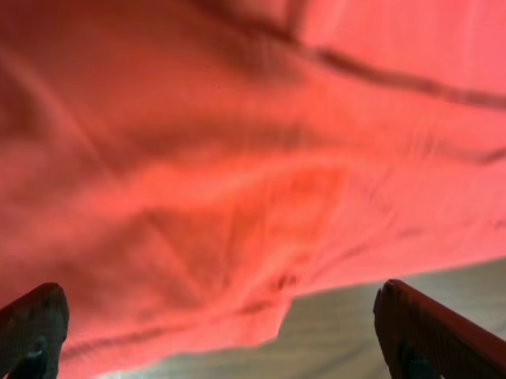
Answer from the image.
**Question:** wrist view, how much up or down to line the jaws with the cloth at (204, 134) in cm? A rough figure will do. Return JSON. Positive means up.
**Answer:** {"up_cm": 1}

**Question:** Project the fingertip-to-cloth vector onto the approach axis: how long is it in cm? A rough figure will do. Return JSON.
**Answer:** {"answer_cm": 8}

